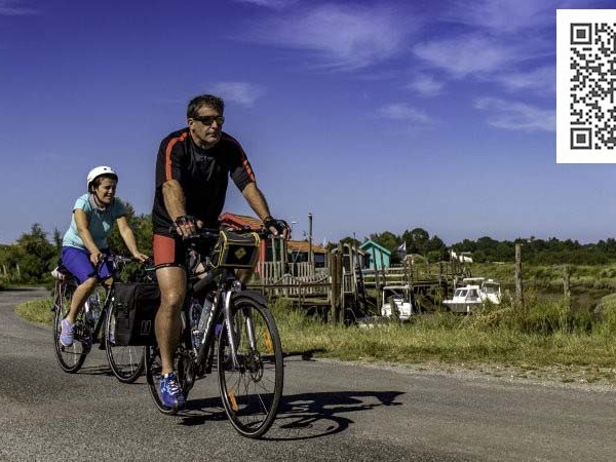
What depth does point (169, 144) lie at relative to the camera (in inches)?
203

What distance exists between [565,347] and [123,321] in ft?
18.1

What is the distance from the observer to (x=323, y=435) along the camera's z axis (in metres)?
4.68

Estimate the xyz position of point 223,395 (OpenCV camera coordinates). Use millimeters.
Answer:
(-508, 990, 4727)

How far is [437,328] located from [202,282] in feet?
25.0

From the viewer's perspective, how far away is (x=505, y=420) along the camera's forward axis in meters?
5.15

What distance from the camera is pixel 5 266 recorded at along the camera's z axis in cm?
6516

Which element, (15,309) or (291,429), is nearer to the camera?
(291,429)

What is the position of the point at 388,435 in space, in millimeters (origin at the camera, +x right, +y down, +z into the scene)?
(479, 1218, 4659)

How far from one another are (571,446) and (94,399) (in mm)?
3538

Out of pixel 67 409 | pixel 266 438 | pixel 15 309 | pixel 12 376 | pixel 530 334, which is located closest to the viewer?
pixel 266 438

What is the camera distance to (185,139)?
5229mm

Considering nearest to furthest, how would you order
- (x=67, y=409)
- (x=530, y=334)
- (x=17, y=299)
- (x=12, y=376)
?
(x=67, y=409) → (x=12, y=376) → (x=530, y=334) → (x=17, y=299)

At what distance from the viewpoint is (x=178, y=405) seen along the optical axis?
203 inches

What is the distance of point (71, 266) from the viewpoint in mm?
7726

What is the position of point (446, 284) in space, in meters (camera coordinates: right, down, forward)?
(7.81, 3.05, 44.25)

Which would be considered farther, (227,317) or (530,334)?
(530,334)

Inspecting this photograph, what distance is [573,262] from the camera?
77.9 metres

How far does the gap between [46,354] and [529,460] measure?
21.4ft

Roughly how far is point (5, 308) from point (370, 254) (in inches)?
2087

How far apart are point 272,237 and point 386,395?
1.72 metres

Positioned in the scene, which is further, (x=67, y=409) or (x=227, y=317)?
(x=67, y=409)

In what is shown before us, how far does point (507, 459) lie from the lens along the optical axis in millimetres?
4131
